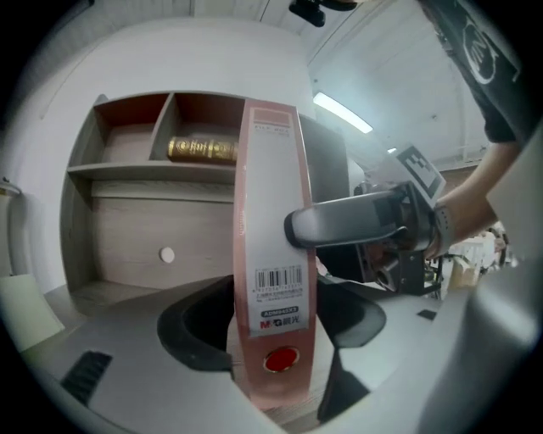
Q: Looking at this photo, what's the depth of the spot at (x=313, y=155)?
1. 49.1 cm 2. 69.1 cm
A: 1
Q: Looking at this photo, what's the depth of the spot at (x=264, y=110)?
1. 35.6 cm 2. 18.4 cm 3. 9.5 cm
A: 3
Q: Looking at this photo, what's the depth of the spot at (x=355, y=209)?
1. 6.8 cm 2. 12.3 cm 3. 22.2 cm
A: 1
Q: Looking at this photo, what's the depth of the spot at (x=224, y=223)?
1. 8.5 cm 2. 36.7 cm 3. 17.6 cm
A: 2
